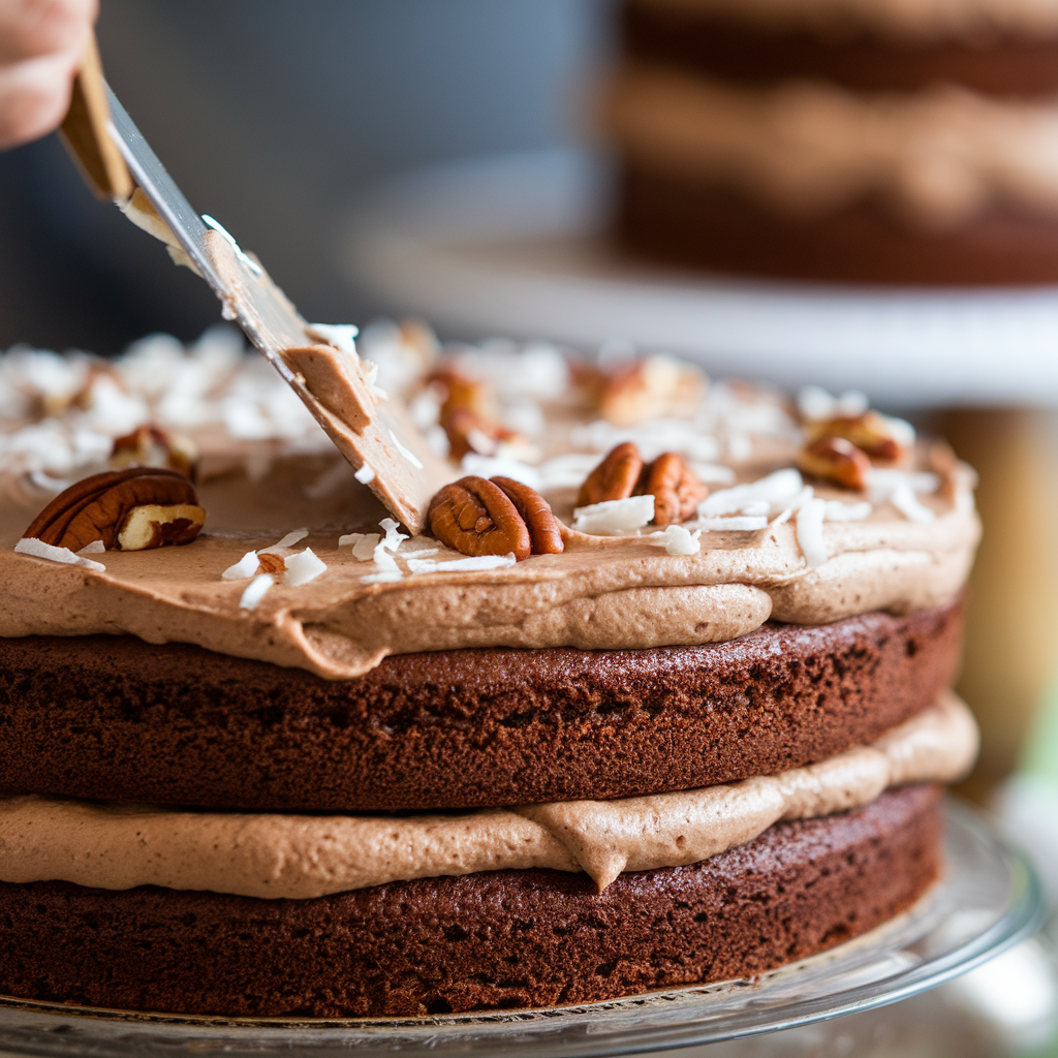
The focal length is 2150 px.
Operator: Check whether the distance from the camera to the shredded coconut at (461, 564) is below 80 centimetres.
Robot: Yes
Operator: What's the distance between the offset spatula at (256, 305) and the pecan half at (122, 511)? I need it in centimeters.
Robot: 5 centimetres
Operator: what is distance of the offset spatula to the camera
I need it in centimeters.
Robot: 42 centimetres
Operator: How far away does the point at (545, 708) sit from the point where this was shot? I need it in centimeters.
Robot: 41 centimetres
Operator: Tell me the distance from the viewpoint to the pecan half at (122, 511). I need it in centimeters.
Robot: 43 centimetres
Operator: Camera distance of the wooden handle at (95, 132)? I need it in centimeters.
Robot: 39 centimetres
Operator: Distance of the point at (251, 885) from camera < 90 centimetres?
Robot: Yes
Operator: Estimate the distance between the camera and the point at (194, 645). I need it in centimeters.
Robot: 40 centimetres
